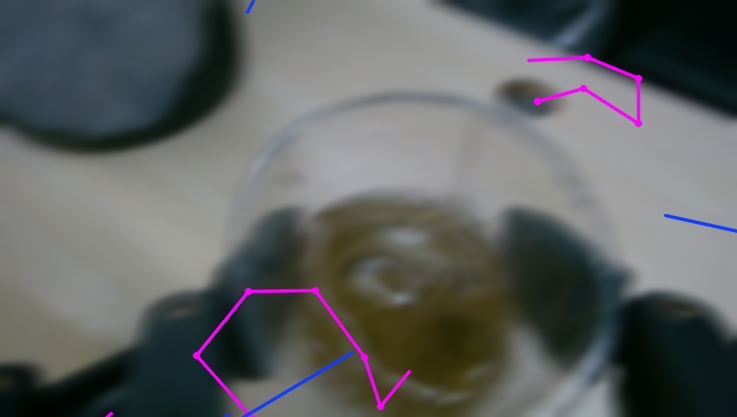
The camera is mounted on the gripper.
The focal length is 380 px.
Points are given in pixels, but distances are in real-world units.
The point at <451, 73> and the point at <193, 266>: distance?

25.3 centimetres

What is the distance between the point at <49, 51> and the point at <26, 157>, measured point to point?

8.9 centimetres

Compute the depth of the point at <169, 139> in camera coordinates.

26.7 centimetres

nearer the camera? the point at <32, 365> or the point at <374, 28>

the point at <32, 365>

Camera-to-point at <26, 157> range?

25.1 centimetres

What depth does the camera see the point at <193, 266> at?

21.3 centimetres

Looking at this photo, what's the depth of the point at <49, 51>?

20.4 centimetres

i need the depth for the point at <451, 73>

32.6 centimetres

